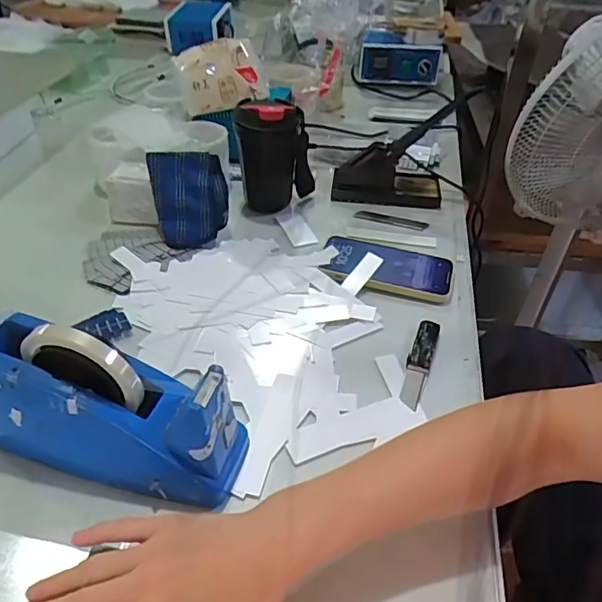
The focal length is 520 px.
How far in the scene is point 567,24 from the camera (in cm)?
109.2

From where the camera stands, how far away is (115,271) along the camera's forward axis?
0.618 metres

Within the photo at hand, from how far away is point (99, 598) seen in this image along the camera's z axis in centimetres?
31.5

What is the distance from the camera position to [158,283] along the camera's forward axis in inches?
23.82

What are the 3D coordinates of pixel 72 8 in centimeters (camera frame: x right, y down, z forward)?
(-63.3, -80.8, 144.0)

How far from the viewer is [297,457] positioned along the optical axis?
442mm

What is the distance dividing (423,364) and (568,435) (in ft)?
0.633

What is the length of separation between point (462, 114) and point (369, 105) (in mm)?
252

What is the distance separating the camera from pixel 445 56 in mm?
1260

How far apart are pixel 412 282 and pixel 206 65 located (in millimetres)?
424

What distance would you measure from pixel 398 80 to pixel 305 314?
0.760 metres

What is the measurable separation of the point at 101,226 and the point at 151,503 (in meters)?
0.419

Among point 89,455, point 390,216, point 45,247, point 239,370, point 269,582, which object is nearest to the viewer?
point 269,582

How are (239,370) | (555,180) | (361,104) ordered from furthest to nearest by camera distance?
(361,104)
(555,180)
(239,370)

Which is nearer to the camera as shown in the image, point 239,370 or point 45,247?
point 239,370

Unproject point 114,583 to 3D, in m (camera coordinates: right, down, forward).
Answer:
(-0.114, 0.173, 0.319)

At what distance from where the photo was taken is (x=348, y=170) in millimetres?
793

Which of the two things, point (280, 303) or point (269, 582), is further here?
point (280, 303)

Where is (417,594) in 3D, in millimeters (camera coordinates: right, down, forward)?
(81, 205, 363)

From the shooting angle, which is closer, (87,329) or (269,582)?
(269,582)

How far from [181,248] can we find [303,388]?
26.8cm

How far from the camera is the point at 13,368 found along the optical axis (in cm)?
38.3

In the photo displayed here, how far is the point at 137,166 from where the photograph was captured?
27.63 inches
